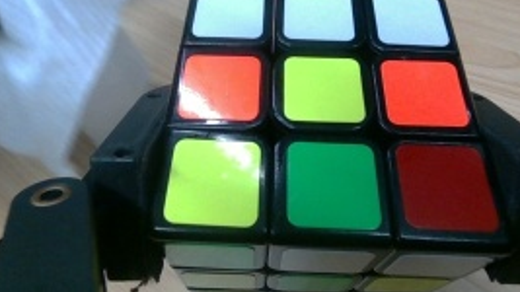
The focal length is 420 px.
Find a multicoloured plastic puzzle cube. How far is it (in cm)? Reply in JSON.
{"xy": [328, 201], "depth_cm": 5.9}
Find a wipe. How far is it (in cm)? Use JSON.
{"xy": [59, 0], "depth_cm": 13.8}
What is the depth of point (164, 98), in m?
0.075
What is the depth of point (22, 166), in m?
0.222
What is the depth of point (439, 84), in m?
0.070
